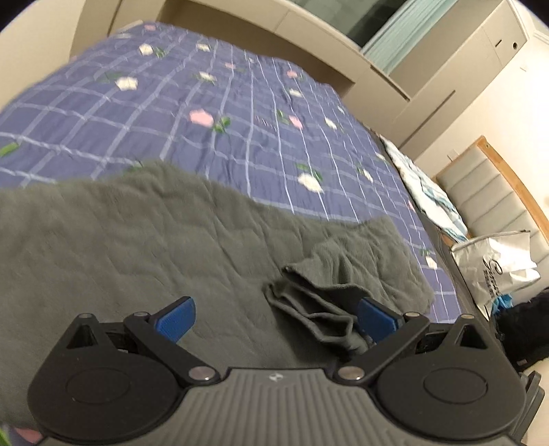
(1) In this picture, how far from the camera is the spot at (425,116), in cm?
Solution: The camera is 170.2 cm from the spot at (425,116).
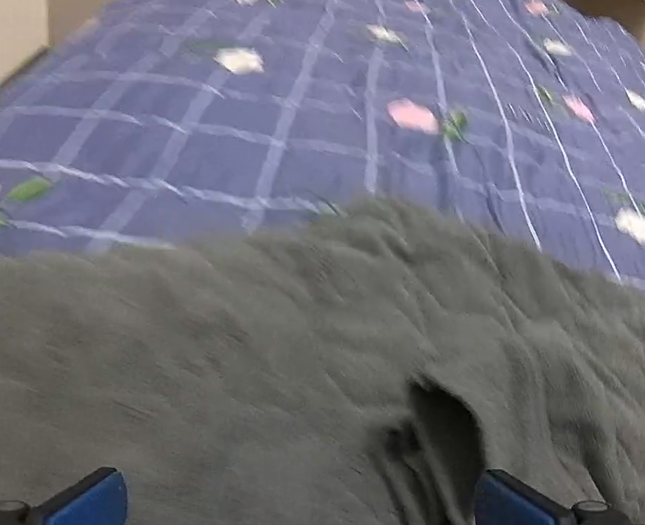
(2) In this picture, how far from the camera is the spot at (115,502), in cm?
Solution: The camera is 12.1 cm from the spot at (115,502).
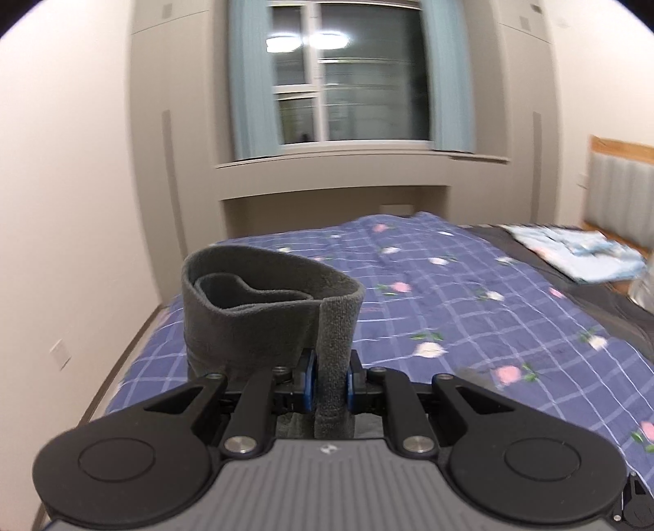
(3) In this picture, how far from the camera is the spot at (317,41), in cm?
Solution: The camera is 181.0 cm from the spot at (317,41).
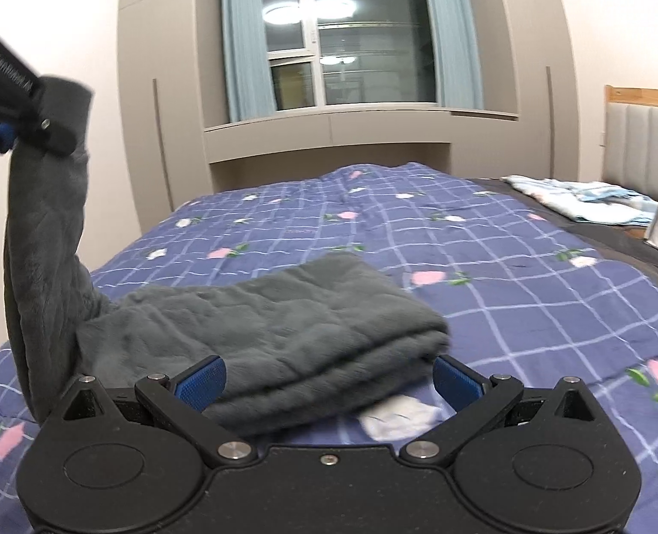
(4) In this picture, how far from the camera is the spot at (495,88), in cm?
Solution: The camera is 171.7 cm from the spot at (495,88).
